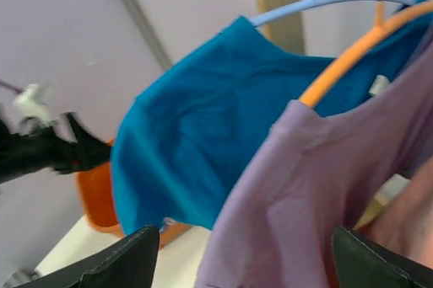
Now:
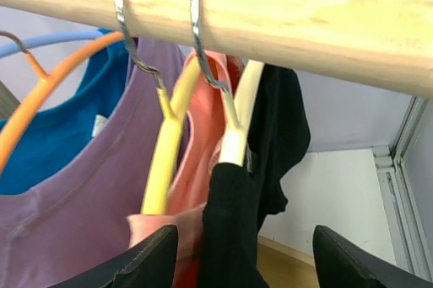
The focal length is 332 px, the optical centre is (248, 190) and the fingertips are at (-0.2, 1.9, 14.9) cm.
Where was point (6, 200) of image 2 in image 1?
[315, 119]
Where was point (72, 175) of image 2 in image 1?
[352, 120]
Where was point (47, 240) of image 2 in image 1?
[317, 164]
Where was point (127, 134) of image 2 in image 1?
[400, 101]
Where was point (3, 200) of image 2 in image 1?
[314, 118]
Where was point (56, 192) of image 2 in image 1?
[340, 128]
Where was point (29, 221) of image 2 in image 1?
[319, 142]
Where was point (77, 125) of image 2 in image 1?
[351, 80]
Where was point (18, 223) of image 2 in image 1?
[312, 140]
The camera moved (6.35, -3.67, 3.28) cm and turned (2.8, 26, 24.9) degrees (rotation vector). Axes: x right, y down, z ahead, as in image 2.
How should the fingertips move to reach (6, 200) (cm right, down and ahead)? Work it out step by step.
Match in image 1: (315, 119)
Lens distortion: small
With the camera's turn undone = (315, 119) rotated by (-2.8, -26, -24.9) degrees = (132, 145)
Shift in x = 132 − 6 = 126 px
Pixels from centre = 132 − 248 = -116 px
Depth = (focal length × move right − pixels from centre × move ahead) / shift = (332 × 6.35 − (-116) × 3.28) / 126 = (2108.2 − (-380.48)) / 126 = 2488.68 / 126 = 19.8 cm
Right of the camera ≈ -14.7 cm
Down from the camera ≈ 0.6 cm
Offset = (right, down, depth) − fingertips = (-14.7, 0.6, 19.8) − (-0.2, 1.9, 14.9) = (-14.5, -1.3, 4.9) cm
Would the fingertips close on that exact spot? no
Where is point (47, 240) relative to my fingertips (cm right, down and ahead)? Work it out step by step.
Match in image 1: (317, 164)
Lens distortion: small
With the camera's turn undone = (317, 164) rotated by (-2.8, -26, -24.9) degrees = (154, 186)
Shift in x = 154 − 47 = 107 px
Pixels from centre = 154 − 248 = -94 px
Depth = (focal length × move right − pixels from centre × move ahead) / shift = (332 × 6.35 − (-94) × 3.28) / 107 = (2108.2 − (-308.32)) / 107 = 2416.52 / 107 = 22.6 cm
Right of the camera = (x − centre x) × depth / focal length = (47 − 248) × 22.6 / 332 = -13.7 cm
Down from the camera = (y − centre y) × depth / focal length = (240 − 190) × 22.6 / 332 = 3.4 cm
Offset = (right, down, depth) − fingertips = (-13.7, 3.4, 22.6) − (-0.2, 1.9, 14.9) = (-13.5, 1.5, 7.7) cm
Would the fingertips close on that exact spot? no
